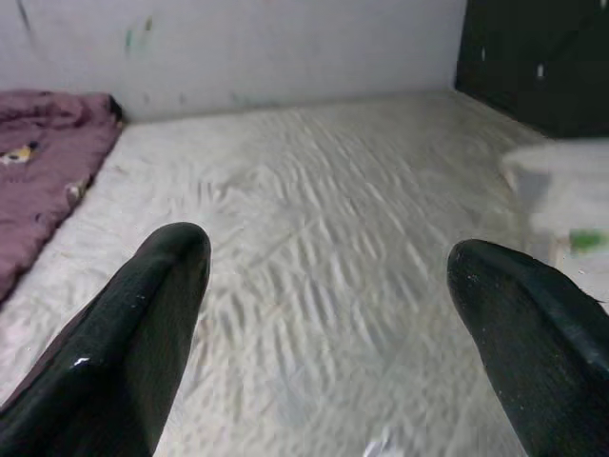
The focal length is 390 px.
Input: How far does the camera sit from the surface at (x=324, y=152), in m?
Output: Around 1.065 meters.
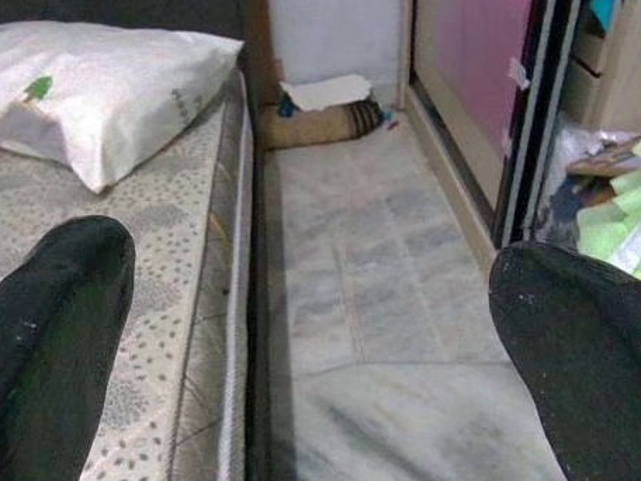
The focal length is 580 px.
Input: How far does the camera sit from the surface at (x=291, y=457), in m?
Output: Around 0.911 meters.
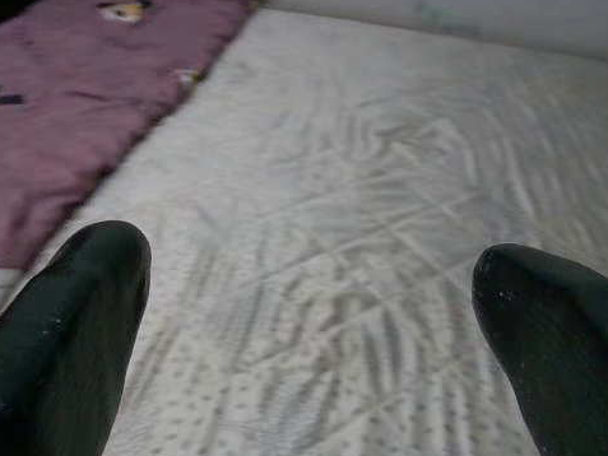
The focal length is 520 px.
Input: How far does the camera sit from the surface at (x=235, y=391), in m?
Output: Around 0.470 meters.
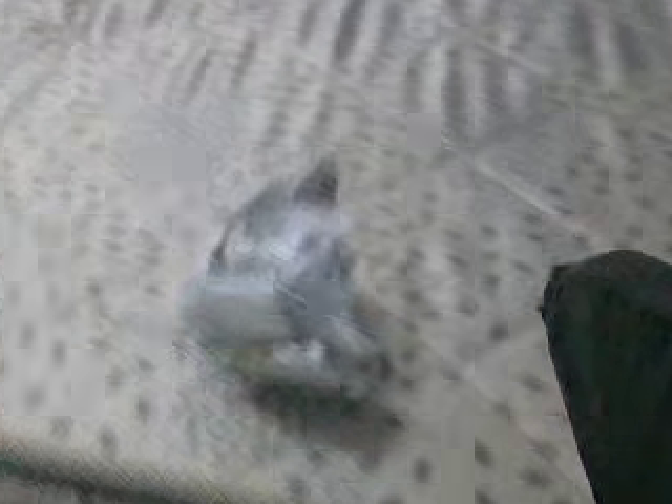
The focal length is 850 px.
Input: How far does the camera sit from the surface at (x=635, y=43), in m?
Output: Around 0.521 meters.
